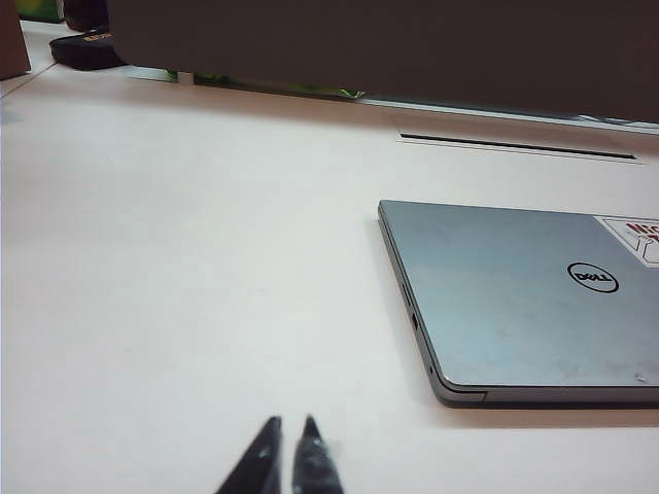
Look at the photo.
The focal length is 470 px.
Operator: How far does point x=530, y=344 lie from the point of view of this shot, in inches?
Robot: about 12.5in
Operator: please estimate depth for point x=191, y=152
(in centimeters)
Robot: about 53.8cm
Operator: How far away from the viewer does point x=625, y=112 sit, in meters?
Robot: about 0.821m
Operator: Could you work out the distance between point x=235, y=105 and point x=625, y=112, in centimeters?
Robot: about 66.7cm
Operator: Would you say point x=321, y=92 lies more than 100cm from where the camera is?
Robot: no
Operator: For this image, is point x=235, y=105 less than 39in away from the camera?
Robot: yes
